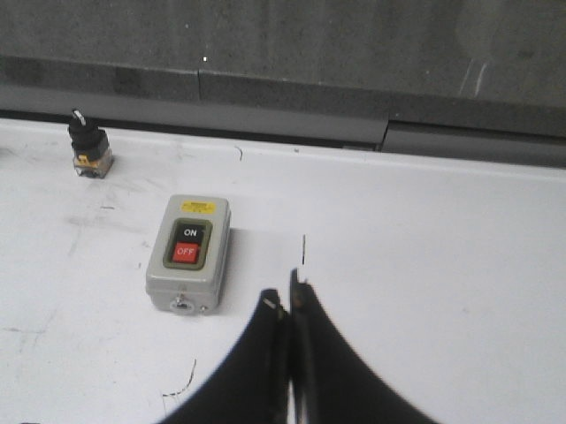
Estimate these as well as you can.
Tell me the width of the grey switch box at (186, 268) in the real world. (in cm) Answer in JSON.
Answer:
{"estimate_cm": 6.0}
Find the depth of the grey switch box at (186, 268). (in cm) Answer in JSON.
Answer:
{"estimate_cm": 34.7}
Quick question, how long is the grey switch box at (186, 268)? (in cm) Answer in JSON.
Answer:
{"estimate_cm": 10.4}
